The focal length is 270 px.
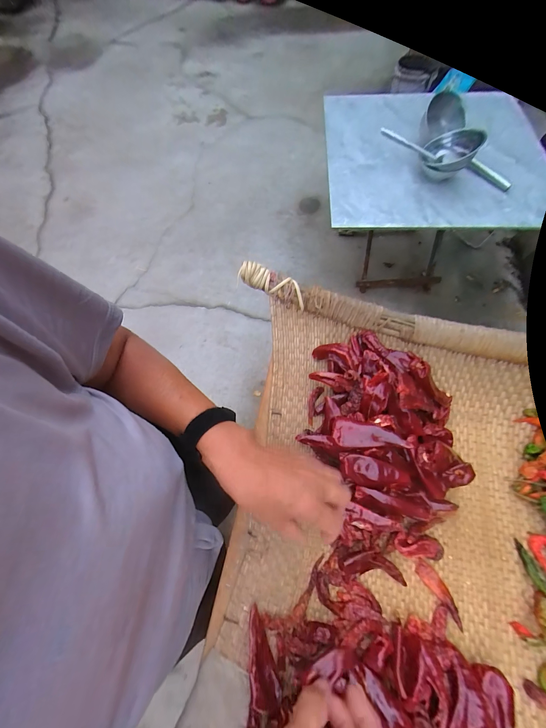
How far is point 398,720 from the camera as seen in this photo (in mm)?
272

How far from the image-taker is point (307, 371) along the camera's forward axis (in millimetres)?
420

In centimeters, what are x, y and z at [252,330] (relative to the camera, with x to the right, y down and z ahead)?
(-10.0, -16.6, 133.2)

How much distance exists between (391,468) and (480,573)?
0.186 m

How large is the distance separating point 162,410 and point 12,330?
147mm

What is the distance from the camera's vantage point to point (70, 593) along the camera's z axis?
0.465 feet

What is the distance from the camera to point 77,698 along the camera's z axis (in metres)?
0.141

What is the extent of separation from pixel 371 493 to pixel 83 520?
0.978 ft

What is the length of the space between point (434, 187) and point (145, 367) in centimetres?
116.7

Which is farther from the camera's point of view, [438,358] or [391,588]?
[438,358]

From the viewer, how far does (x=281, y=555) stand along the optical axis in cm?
33.8

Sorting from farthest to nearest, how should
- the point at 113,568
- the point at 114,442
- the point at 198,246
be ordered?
the point at 198,246 > the point at 114,442 > the point at 113,568

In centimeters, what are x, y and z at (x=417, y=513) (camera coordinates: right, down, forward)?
(17.4, 18.1, 32.2)

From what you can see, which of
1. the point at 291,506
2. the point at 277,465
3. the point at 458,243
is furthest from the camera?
the point at 458,243

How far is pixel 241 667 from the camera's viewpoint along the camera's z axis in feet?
0.964

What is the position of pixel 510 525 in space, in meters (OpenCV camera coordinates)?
(0.326, 0.222, 0.368)

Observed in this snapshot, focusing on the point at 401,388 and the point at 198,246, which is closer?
the point at 401,388

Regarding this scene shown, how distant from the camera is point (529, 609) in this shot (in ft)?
1.087

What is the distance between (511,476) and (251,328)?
1.106 m

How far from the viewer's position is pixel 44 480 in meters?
0.143

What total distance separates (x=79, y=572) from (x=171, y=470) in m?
0.083

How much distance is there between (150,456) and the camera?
0.215 m
